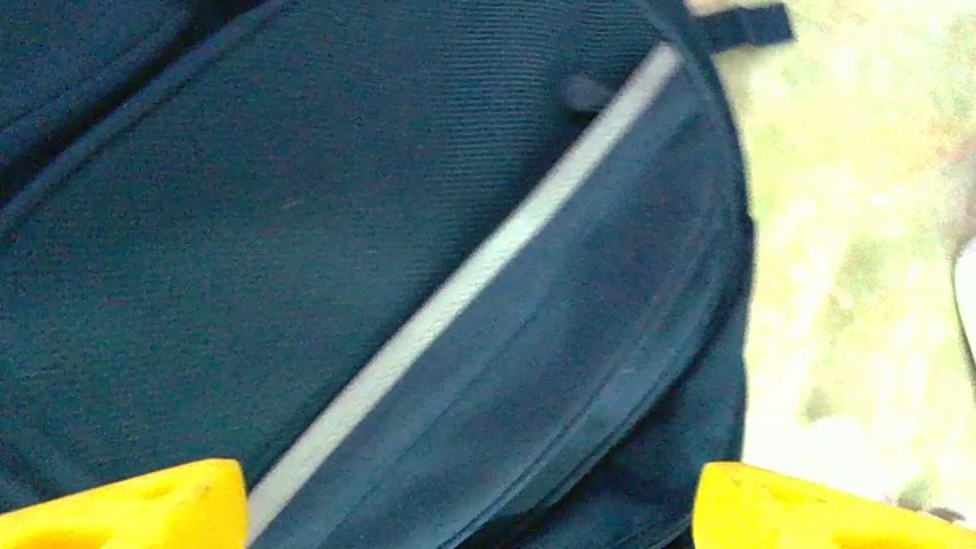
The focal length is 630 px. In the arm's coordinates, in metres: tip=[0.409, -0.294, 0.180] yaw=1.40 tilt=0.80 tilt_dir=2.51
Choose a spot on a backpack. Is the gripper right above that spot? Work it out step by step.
Backpack: at (371, 217)
Going straight down, the gripper lands at: (327, 415)
Offset right in the image ≈ 0.011 m
Offset up in the image ≈ 0.061 m
Image right, in the arm's axes = (cos(yaw), sin(yaw)) = (cos(1.40), sin(1.40)) = (0.170, 0.985)
Image up, in the arm's axes = (-sin(yaw), cos(yaw)) = (-0.985, 0.170)
Move = offset right × image right + offset up × image up = 0.011 × (0.170, 0.985) + 0.061 × (-0.985, 0.170) = (-0.058, 0.021) m
New position = tip + move = (0.409, -0.294) + (-0.058, 0.021) = (0.351, -0.273) m
Distance to move = √((-0.058)² + 0.021²) = 0.062 m
Lined up (within 0.02 m)? 0.062 ≥ 0.02, so no
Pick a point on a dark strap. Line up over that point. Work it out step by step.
Dark strap: at (763, 24)
Going straight down, the gripper lands at: (327, 415)
Offset right in the image ≈ 0.258 m
Offset up in the image ≈ 0.221 m
Image right, in the arm's axes = (cos(yaw), sin(yaw)) = (cos(1.40), sin(1.40)) = (0.170, 0.985)
Image up, in the arm's axes = (-sin(yaw), cos(yaw)) = (-0.985, 0.170)
Move = offset right × image right + offset up × image up = 0.258 × (0.170, 0.985) + 0.221 × (-0.985, 0.170) = (-0.174, 0.292) m
New position = tip + move = (0.409, -0.294) + (-0.174, 0.292) = (0.235, -0.002) m
Distance to move = √((-0.174)² + 0.292²) = 0.340 m
Lined up to begin with (within 0.02 m)? 0.340 ≥ 0.02, so no
